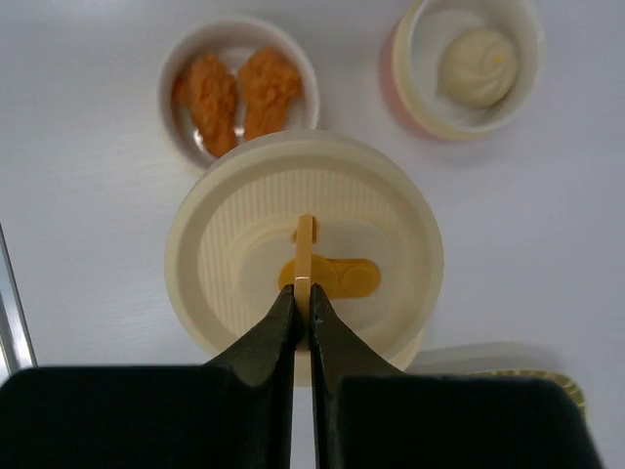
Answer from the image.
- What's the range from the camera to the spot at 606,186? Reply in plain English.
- The picture puts the spot at 606,186 at a depth of 37.3 centimetres.
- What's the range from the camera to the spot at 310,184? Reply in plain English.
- The picture puts the spot at 310,184 at a depth of 14.3 centimetres.
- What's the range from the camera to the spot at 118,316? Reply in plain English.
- The picture puts the spot at 118,316 at a depth of 31.9 centimetres.
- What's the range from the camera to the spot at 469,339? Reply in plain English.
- The picture puts the spot at 469,339 at a depth of 37.7 centimetres.
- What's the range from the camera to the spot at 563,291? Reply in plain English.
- The picture puts the spot at 563,291 at a depth of 38.5 centimetres.
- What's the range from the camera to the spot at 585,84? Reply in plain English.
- The picture puts the spot at 585,84 at a depth of 35.2 centimetres.
